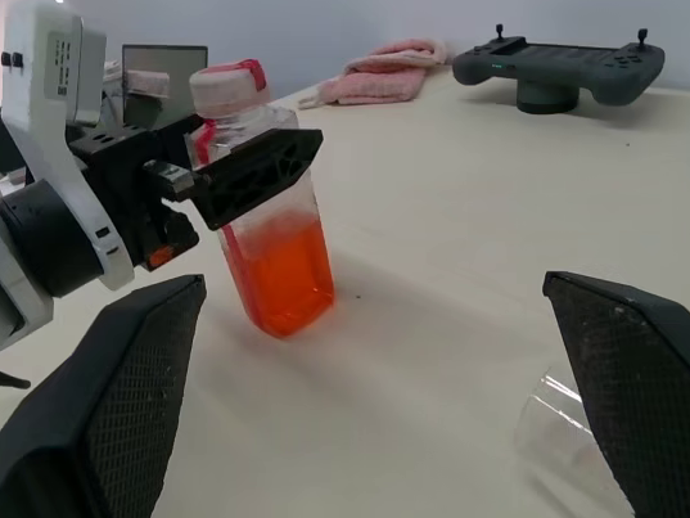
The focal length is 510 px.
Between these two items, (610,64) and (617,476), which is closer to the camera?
(617,476)

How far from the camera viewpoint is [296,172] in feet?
0.855

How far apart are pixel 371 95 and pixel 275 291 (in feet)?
1.469

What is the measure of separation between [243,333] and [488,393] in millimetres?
156

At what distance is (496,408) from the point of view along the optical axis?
0.836 ft

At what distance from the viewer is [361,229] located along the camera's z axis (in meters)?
0.416

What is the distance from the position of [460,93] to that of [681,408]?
0.656 metres

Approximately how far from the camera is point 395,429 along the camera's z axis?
253mm

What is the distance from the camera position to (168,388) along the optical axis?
80 millimetres

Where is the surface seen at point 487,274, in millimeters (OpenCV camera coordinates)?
(96, 10, 344)

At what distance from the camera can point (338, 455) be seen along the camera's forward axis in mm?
245

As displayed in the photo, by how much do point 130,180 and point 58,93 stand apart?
4.6 cm

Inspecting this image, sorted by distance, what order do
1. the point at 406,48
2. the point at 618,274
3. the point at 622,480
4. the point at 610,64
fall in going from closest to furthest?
the point at 622,480 → the point at 618,274 → the point at 610,64 → the point at 406,48

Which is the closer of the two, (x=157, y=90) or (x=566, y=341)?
(x=566, y=341)

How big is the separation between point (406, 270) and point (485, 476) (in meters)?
0.162

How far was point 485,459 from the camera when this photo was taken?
0.233 meters

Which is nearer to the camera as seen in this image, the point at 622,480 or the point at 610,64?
the point at 622,480

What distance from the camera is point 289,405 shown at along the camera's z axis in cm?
27.5

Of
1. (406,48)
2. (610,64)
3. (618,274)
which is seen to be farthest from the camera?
(406,48)

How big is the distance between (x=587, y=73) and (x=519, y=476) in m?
0.417

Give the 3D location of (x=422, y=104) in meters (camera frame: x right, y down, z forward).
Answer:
(0.100, -0.201, 0.655)

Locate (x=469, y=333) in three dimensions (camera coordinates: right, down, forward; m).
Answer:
(0.073, 0.044, 0.301)

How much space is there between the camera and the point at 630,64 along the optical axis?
0.476 metres
